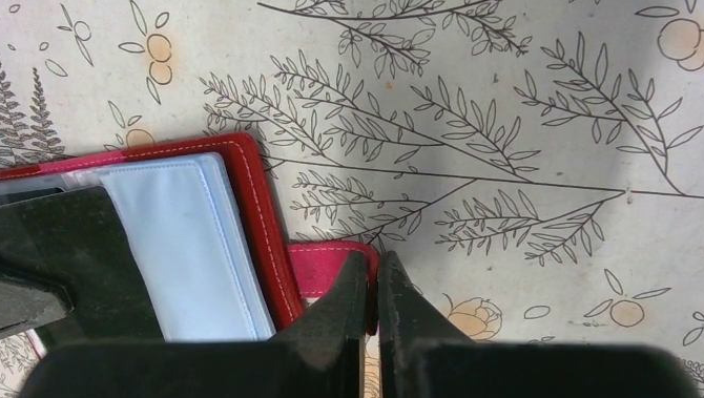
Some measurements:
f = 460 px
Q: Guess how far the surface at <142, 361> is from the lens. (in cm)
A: ~3.3 centimetres
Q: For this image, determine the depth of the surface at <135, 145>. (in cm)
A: ~17.1 centimetres
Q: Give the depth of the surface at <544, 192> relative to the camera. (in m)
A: ~0.126 metres
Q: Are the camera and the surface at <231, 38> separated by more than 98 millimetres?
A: Yes
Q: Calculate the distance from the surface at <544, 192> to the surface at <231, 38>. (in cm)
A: ~10.5 centimetres
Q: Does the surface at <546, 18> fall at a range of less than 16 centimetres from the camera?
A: Yes
